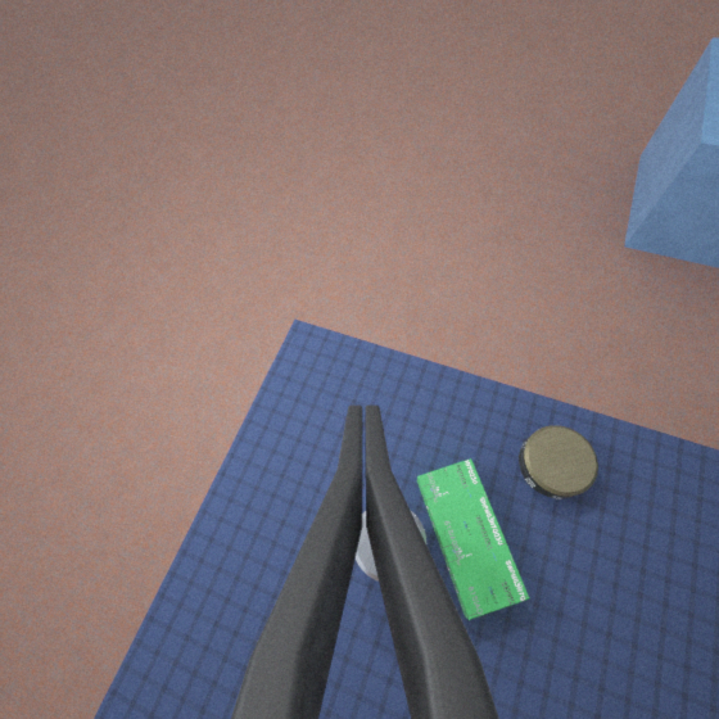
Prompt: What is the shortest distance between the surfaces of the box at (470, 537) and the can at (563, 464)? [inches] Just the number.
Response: 2.3

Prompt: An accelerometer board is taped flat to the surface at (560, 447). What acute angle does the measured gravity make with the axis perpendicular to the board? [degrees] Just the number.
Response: 0

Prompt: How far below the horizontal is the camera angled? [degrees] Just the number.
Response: 65

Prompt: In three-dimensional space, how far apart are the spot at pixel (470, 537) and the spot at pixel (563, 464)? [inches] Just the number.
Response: 5.6

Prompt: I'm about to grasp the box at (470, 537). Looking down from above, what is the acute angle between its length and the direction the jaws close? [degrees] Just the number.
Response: 73

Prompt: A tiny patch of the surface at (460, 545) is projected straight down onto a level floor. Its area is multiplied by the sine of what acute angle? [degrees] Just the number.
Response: 90

